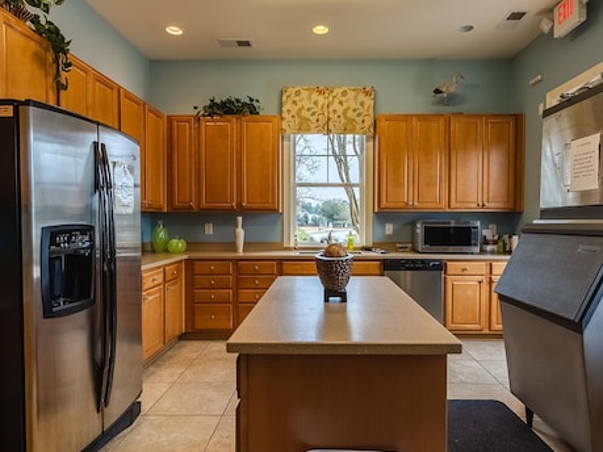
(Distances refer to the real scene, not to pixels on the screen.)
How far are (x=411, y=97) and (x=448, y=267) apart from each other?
1.96 metres

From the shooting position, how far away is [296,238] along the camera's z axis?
15.6ft

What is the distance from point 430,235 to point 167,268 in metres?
2.62

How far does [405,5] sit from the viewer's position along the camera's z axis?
3.30m

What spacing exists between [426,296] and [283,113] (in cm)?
250

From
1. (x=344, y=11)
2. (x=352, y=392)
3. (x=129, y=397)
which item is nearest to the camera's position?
(x=352, y=392)

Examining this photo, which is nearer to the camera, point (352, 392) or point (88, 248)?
point (352, 392)

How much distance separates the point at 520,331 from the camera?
2252mm

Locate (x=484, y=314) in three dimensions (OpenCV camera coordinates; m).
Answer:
(1.85, 0.90, 3.99)

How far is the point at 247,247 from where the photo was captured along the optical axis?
15.5 ft

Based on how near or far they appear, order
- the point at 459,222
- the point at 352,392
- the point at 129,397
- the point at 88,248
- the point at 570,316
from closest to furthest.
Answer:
the point at 352,392, the point at 570,316, the point at 88,248, the point at 129,397, the point at 459,222

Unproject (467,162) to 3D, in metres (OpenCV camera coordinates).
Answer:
(1.79, -0.68, 4.26)

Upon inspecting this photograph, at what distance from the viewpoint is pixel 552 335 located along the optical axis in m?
1.95

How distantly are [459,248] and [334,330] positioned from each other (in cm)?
319

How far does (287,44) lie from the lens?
13.6ft

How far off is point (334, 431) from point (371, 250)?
3335 mm

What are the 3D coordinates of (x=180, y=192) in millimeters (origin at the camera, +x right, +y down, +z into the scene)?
(-1283, -358, 4433)

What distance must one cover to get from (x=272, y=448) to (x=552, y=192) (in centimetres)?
214

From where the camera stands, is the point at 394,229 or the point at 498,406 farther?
the point at 394,229

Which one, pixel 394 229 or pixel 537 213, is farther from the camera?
pixel 394 229

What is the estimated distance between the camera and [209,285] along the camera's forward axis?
418 centimetres

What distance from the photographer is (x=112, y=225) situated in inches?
89.8

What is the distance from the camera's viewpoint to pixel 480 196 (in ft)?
14.0
